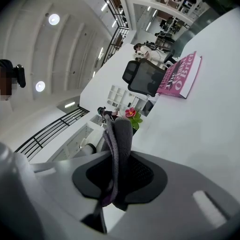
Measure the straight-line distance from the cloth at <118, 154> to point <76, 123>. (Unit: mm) around 3682 mm
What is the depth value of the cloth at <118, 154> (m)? around 0.076 m
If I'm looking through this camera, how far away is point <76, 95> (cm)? around 529.3 cm
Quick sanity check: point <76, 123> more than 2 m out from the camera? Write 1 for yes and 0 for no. 1
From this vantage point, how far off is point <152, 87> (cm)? around 87.2 cm
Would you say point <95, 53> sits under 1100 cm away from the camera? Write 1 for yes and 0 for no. 1
